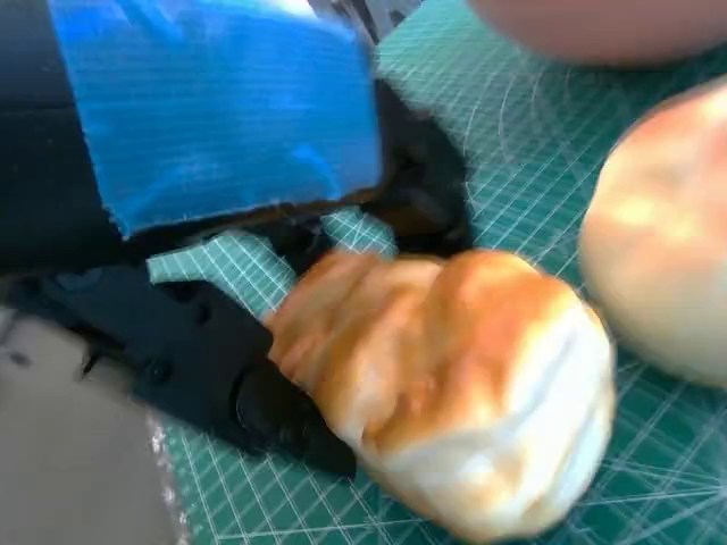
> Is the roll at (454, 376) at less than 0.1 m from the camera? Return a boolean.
true
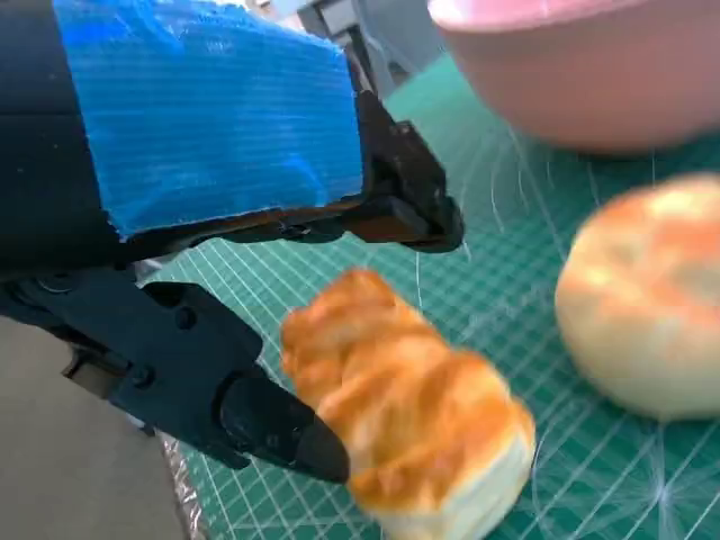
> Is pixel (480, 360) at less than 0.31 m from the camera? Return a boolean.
true
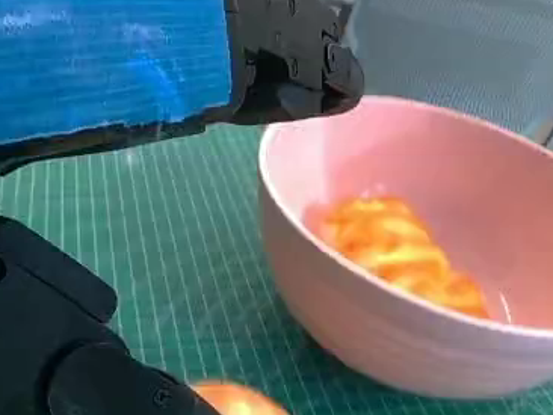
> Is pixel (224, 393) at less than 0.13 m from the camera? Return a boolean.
false
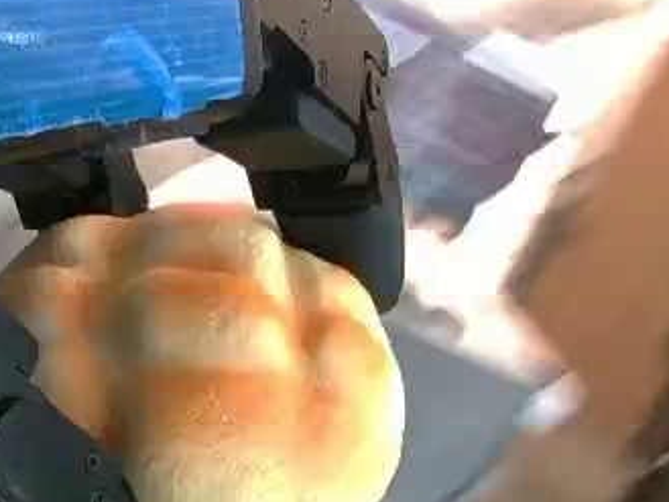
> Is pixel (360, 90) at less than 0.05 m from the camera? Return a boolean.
false
